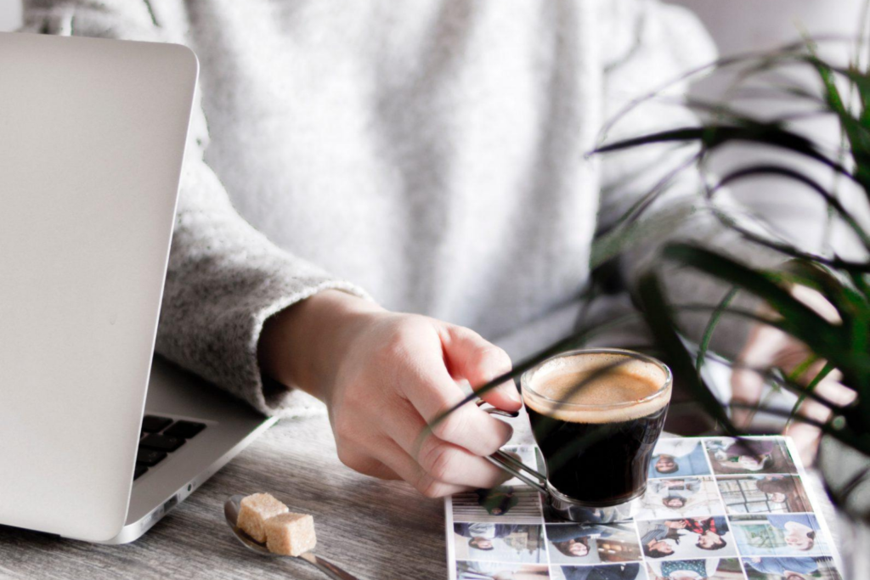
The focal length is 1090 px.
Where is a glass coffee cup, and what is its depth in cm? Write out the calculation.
Location: (592, 430)
Opposite edges: (568, 519), (617, 349)
Size in the image = sqrt((617 - 568)^2 + (519 - 349)^2) = 177 px
Real size: about 8.1 cm
Depth = focal length * real size / size in the image = 1090 * 8.1 / 177 = 49.9 cm
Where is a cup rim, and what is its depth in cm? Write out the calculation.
Location: (601, 351)
Opposite edges: (519, 381), (673, 375)
Size in the image = sqrt((673 - 519)^2 + (381 - 375)^2) = 154 px
Real size: about 7.3 cm
Depth = focal length * real size / size in the image = 1090 * 7.3 / 154 = 51.7 cm
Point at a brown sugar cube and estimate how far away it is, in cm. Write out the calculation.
Location: (258, 514)
Opposite edges: (244, 532), (273, 498)
Size in the image = sqrt((273 - 244)^2 + (532 - 498)^2) = 45 px
Real size: about 2.1 cm
Depth = focal length * real size / size in the image = 1090 * 2.1 / 45 = 50.9 cm
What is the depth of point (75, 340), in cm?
48.0
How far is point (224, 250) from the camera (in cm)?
64.3
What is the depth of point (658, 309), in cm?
31.2
